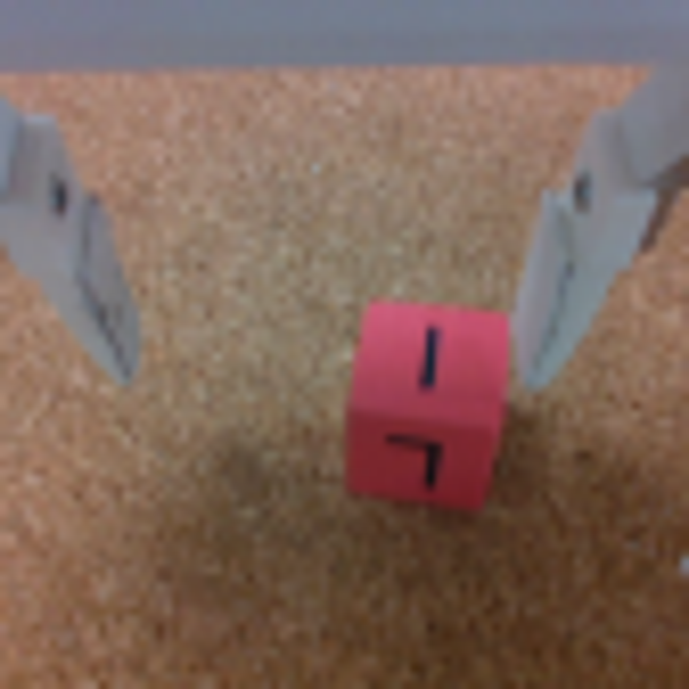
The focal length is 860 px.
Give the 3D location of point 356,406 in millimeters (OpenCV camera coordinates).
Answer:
(1, 14, 194)

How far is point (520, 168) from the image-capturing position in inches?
11.95

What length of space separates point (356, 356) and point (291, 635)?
0.06 metres

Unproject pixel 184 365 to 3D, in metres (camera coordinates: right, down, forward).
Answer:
(-0.048, 0.005, 0.245)

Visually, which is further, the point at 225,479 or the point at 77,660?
the point at 225,479

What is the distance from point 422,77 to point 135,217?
128 millimetres

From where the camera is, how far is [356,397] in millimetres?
195

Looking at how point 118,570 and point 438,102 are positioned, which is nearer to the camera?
point 118,570

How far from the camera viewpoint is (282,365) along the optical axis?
0.804 feet

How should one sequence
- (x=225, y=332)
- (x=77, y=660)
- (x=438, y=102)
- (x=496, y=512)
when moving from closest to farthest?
(x=77, y=660) → (x=496, y=512) → (x=225, y=332) → (x=438, y=102)

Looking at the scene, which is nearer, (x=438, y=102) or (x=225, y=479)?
(x=225, y=479)

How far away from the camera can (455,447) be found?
19.5cm

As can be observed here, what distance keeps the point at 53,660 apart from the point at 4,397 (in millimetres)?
78

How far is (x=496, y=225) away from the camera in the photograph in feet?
0.93

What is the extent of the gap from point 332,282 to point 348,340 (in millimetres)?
24

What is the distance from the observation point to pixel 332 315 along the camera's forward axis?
0.845ft

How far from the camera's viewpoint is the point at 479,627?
0.19 meters

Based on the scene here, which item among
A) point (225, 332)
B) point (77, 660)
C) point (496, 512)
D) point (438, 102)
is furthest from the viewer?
point (438, 102)

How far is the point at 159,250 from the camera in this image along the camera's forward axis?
276 millimetres

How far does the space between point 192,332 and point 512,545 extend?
11.0 cm

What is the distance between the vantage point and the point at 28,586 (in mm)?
201

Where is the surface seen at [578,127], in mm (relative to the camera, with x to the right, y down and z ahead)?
(83, -80, 318)

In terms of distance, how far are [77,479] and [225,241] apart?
0.09 meters
